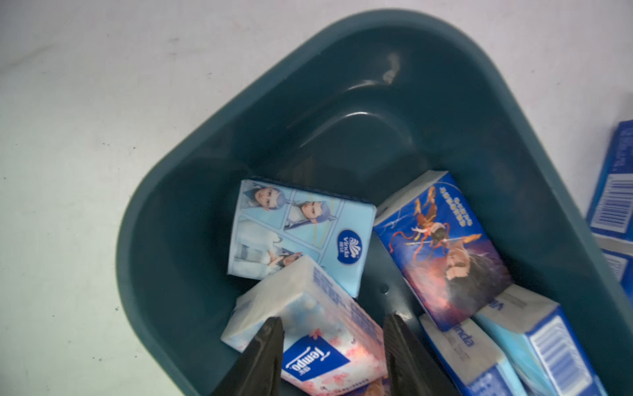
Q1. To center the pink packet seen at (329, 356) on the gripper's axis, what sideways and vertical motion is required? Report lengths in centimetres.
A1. right by 0.1 cm and down by 2.5 cm

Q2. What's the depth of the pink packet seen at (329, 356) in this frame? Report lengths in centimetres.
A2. 10.9 cm

